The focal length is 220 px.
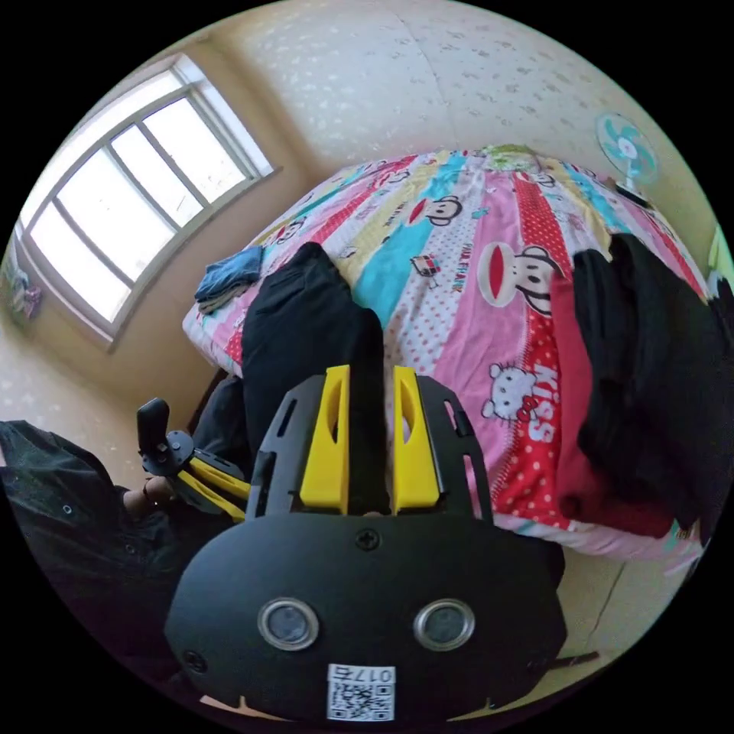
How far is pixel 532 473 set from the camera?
22.5cm

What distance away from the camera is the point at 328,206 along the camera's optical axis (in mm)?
975

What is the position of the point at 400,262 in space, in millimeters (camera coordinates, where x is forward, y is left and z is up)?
(513, -84, 298)

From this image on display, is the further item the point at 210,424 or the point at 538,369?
the point at 210,424

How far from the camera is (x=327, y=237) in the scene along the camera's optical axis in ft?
2.431

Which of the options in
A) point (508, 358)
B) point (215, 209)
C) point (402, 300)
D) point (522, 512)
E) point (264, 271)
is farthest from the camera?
point (215, 209)

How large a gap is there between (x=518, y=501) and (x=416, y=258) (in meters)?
0.555

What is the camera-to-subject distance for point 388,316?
1.431 feet

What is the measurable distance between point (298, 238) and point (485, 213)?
0.799 meters

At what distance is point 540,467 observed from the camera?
0.222 meters

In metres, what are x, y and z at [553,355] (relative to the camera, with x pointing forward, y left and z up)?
(0.278, -0.309, 0.035)

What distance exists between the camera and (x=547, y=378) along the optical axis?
269 millimetres

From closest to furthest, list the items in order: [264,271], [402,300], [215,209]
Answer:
[402,300] < [264,271] < [215,209]

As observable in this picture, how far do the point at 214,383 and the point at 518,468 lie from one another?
7.429ft

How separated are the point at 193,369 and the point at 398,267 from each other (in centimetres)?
200.2

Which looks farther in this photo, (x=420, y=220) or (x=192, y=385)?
(x=192, y=385)

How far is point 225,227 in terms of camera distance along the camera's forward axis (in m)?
1.415

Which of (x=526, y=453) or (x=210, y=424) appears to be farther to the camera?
(x=210, y=424)

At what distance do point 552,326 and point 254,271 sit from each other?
1029 millimetres

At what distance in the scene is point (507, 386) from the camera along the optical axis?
28.6 centimetres

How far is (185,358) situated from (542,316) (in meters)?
2.288

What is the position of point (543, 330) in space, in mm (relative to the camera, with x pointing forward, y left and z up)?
(300, -307, 81)

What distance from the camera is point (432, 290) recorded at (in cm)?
43.7
